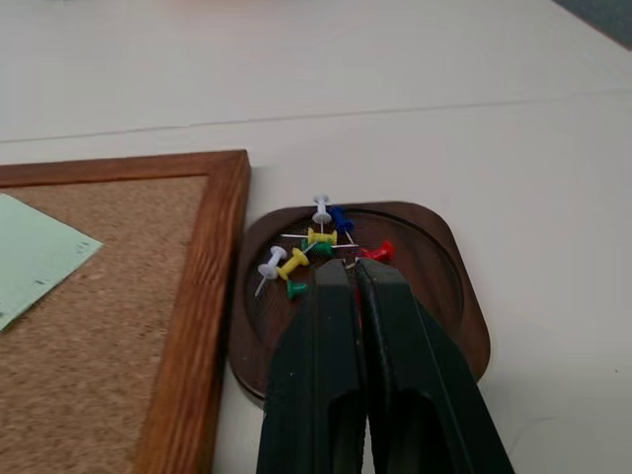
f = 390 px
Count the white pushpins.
Two white pushpins.
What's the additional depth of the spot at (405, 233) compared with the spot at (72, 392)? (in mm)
44
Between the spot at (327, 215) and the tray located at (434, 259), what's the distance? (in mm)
49
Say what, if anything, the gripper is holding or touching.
The gripper's jaws are over the dark round-cornered tray by the pushpins, but it isn't clear whether they are gripping one.
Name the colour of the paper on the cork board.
The paper is pale green.
